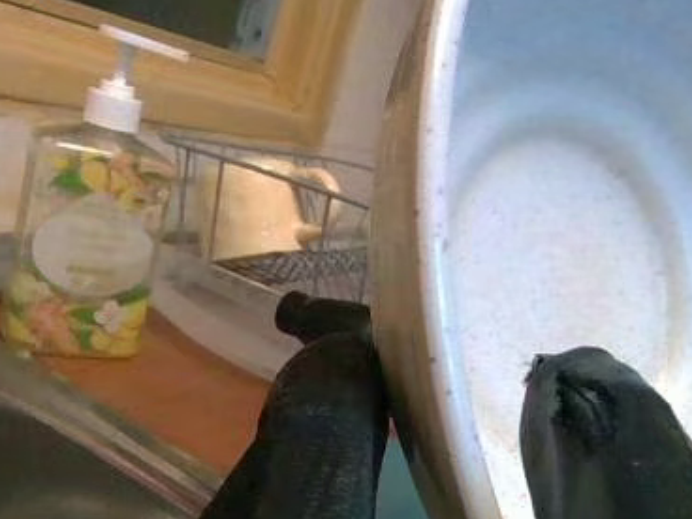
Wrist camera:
Q1. Taking 9.9 inches as the threshold, is the soap bottle at column 89, row 249 beyond it from the camera?
A1. yes

Q2. Can you measure the soap bottle at column 89, row 249 to point column 296, row 439, in inches?
A2. around 14.9 inches

Q3. Under 10 inches from the camera, point column 486, row 266?
A3. yes

Q4. What is the depth value of point column 70, row 311, in inches?
A4. around 16.9 inches

Q5. Tell me the distance between the camera and point column 296, row 439. Answer in inches.
A5. around 2.8 inches

Q6. Where along the depth axis is point column 341, row 392, counting from the camera, in inches?
A6. around 3.1 inches

